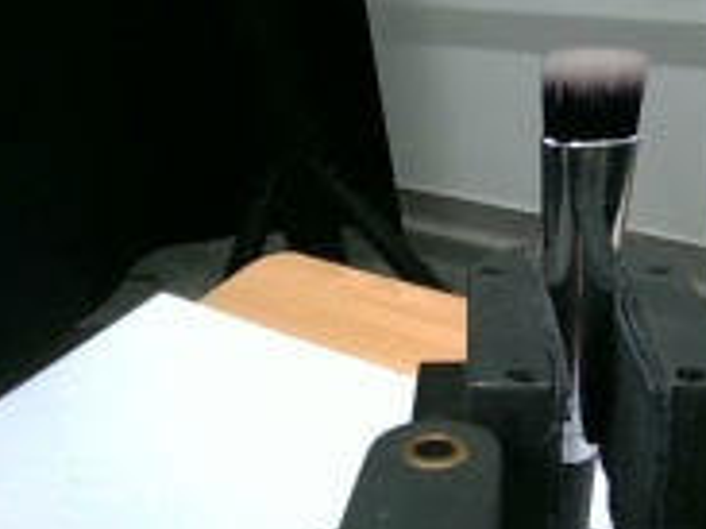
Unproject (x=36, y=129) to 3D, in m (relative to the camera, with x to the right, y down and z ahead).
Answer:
(-0.461, -0.201, 1.343)

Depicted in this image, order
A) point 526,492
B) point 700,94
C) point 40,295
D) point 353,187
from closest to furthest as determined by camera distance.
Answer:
point 526,492, point 700,94, point 40,295, point 353,187

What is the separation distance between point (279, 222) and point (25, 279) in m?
0.430

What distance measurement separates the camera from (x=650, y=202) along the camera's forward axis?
1.451m

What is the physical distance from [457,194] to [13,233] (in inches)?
32.22

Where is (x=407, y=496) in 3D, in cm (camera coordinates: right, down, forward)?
(0.4, 1.8, 6.4)

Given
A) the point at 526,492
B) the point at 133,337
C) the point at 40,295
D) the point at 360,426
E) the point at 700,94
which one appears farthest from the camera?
the point at 40,295

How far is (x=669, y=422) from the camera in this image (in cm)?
7.3

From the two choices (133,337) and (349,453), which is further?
(133,337)

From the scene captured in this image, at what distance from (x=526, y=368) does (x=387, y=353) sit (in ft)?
1.400

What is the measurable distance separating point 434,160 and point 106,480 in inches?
53.37

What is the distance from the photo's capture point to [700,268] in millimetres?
1453

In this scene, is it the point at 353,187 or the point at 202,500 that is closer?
the point at 202,500

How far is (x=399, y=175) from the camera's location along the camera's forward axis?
70.85 inches

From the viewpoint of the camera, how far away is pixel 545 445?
0.258ft

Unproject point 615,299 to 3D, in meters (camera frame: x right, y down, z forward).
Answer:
(0.030, 0.004, 0.092)

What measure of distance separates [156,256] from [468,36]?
0.709 m

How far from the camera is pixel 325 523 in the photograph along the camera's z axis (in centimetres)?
37.8

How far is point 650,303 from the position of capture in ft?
0.288

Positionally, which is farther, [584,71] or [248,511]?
[248,511]

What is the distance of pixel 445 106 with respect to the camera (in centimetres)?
162.9

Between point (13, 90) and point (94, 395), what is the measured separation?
0.936 metres

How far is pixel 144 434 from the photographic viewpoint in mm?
460
